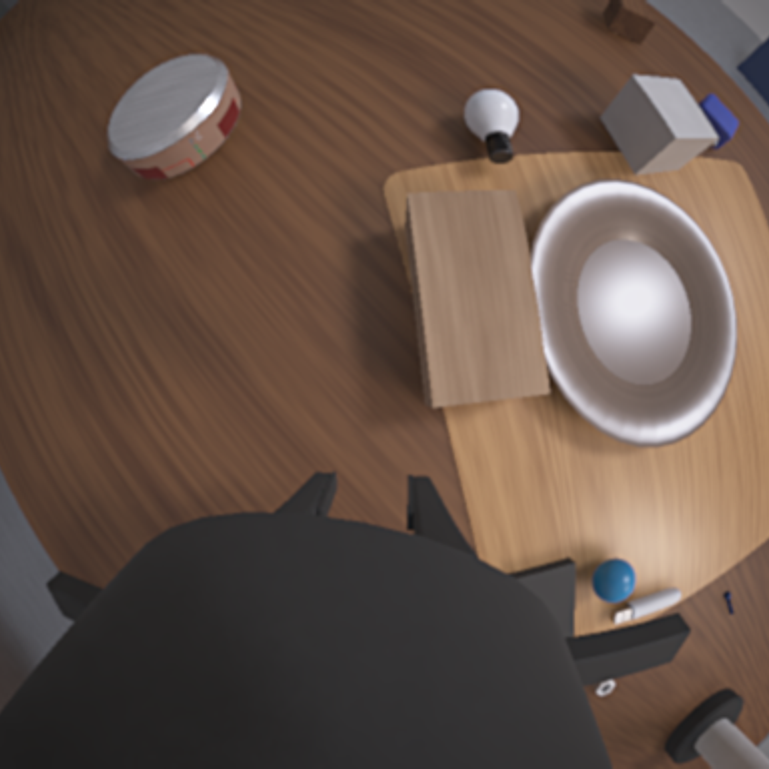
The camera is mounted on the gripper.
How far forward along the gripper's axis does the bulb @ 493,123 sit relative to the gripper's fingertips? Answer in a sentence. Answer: Along the gripper's pointing direction, the bulb @ 493,123 lies ahead of the fingertips by 0.087 m.
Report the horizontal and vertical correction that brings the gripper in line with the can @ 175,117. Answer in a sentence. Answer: To face the can @ 175,117 head-on, the hand should translate 0.116 m to the left and 0.163 m up.
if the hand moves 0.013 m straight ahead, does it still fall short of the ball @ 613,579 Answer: yes
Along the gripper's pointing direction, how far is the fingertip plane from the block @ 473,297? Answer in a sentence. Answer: For the fingertips to be even with the block @ 473,297, the arm must advance 0.051 m.
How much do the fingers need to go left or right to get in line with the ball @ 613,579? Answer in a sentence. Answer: The lateral move that lines the hand up with the ball @ 613,579 is 0.119 m to the right.
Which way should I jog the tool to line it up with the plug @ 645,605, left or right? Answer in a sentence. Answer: To center on the plug @ 645,605, the arm must translate right.
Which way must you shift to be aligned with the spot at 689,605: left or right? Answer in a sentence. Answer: For alignment with the spot at 689,605, the direction of travel is right.
